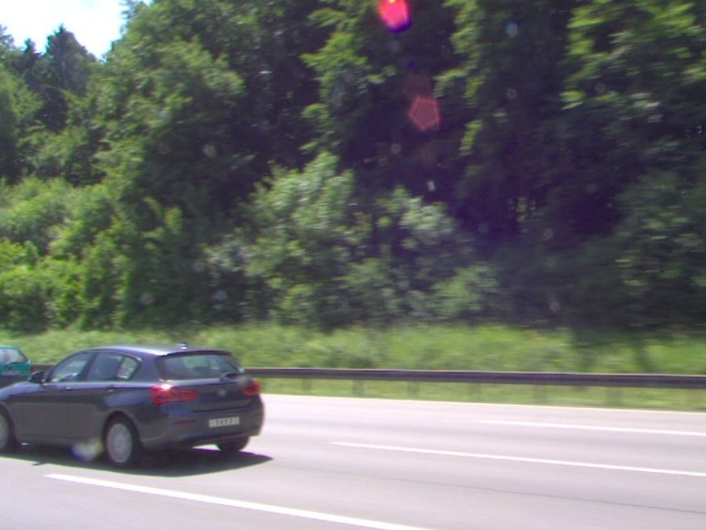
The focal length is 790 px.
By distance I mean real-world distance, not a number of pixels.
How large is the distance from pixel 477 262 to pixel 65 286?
2542 cm

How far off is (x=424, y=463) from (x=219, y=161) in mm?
32733

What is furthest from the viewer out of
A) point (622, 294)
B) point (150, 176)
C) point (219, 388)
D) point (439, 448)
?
point (150, 176)

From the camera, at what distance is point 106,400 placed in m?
9.92

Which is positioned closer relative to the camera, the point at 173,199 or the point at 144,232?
the point at 173,199

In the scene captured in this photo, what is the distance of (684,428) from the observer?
12.9 meters

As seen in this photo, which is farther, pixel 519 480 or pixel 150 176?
pixel 150 176

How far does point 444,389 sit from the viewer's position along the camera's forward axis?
23.9 metres

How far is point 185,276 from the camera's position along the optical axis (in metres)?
37.3

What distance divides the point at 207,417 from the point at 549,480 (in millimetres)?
3749

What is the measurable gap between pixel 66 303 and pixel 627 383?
32.9 meters

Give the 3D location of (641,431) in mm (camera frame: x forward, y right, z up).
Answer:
(12323, 4717, -2618)

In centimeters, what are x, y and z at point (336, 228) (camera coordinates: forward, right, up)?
(3273, -56, 140)

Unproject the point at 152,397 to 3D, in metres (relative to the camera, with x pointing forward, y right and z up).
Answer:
(9.41, -2.24, -1.46)

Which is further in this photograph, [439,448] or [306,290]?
[306,290]

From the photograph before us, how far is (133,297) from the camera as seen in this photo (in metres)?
39.2

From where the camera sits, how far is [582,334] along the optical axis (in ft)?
78.2

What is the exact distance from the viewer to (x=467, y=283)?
2763 centimetres

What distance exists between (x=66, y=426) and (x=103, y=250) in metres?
32.9

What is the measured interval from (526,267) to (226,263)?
13641 millimetres

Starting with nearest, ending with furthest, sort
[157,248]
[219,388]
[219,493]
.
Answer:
[219,493] → [219,388] → [157,248]

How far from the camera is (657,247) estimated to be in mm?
23151

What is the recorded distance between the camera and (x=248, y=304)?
34.4 metres
